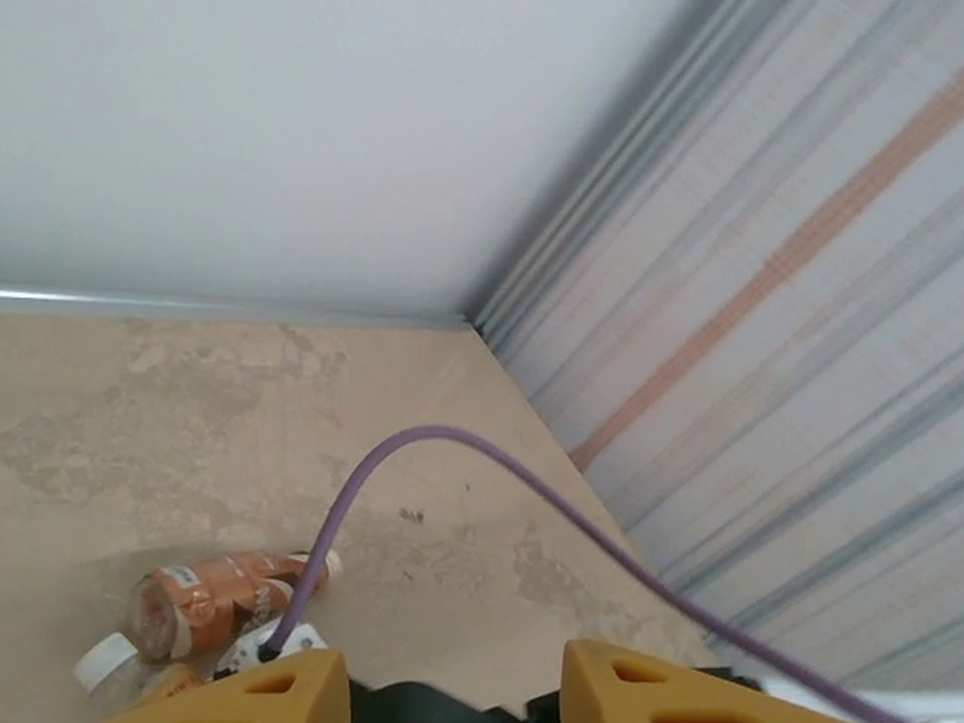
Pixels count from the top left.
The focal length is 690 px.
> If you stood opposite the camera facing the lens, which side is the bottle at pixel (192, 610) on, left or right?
Right
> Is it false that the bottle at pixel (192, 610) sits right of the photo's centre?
Yes
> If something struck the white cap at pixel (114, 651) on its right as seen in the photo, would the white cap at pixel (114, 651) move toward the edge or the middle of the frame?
The edge
